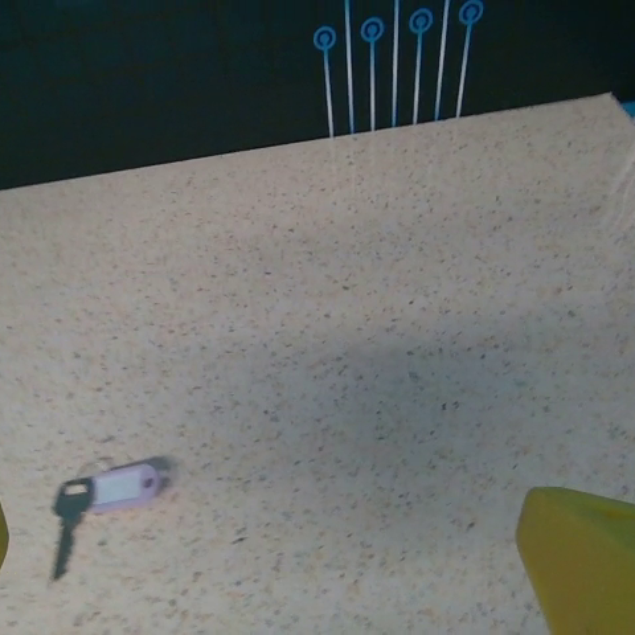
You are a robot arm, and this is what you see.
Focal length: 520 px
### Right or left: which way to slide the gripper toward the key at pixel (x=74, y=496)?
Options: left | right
left

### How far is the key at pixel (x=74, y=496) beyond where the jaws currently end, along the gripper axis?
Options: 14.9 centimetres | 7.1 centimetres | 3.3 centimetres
14.9 centimetres

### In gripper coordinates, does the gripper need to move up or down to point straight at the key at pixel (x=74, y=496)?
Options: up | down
down

